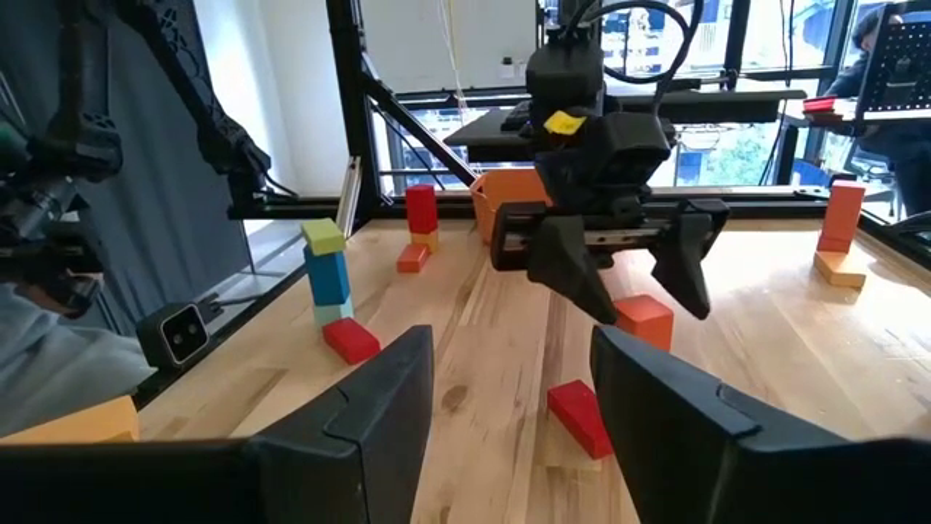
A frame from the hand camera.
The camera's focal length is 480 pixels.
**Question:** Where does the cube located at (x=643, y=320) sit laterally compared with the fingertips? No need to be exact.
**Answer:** 9 cm right

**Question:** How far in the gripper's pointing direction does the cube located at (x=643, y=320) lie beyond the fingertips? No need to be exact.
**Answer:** 17 cm

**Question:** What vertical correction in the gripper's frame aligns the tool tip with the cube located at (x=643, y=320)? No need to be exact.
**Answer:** 8 cm down

